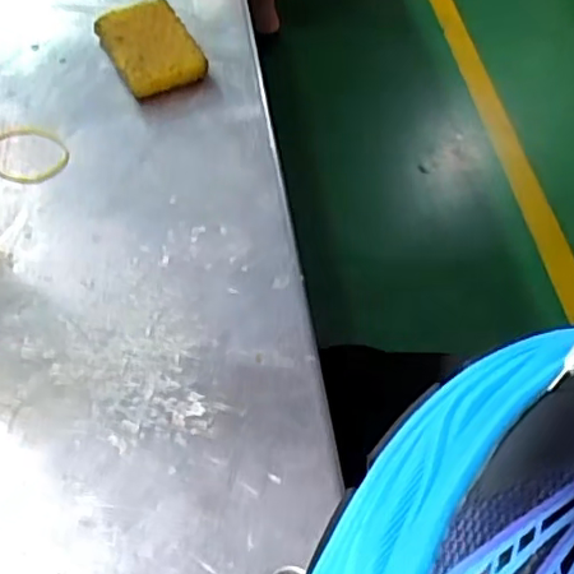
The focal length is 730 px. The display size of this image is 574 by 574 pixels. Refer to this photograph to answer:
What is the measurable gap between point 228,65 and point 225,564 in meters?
0.26

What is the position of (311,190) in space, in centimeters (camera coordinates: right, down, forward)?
(4.2, -16.1, 120.7)

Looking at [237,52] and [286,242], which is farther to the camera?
[237,52]

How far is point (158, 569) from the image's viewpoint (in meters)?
0.25

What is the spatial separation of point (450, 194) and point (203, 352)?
1.09 metres

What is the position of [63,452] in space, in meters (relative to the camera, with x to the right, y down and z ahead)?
(-0.082, 0.060, 0.273)

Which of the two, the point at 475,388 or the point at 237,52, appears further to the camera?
the point at 237,52

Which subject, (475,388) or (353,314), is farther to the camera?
(353,314)

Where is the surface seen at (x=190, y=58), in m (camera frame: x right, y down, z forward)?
(-0.051, -0.120, 0.379)

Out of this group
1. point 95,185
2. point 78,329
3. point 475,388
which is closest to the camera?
point 475,388

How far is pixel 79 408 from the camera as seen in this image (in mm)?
283

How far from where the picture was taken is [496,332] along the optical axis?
48.06 inches

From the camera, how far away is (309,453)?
273mm

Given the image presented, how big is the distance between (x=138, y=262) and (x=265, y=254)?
56 millimetres

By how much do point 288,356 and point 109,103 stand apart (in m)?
0.17

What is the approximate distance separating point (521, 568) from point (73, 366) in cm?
19.1

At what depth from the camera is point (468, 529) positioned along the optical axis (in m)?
0.17

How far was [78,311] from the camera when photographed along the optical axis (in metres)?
0.30

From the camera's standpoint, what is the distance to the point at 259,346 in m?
0.30

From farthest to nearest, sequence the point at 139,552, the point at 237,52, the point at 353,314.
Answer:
1. the point at 353,314
2. the point at 237,52
3. the point at 139,552

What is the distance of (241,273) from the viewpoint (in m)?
0.32

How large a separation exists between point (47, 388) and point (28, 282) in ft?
0.17

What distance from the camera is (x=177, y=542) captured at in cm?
25.6
